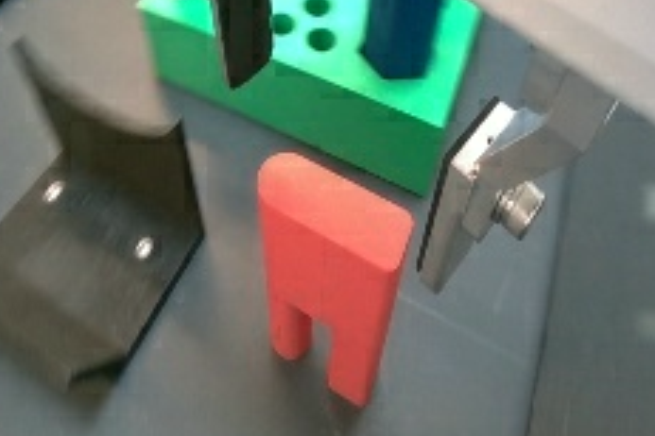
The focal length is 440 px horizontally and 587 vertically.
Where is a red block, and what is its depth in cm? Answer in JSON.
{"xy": [333, 247], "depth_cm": 16.8}
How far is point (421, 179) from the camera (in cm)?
29.9
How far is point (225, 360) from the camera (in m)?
0.250
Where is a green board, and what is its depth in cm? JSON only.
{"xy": [316, 89], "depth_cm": 29.4}
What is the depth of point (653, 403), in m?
0.192
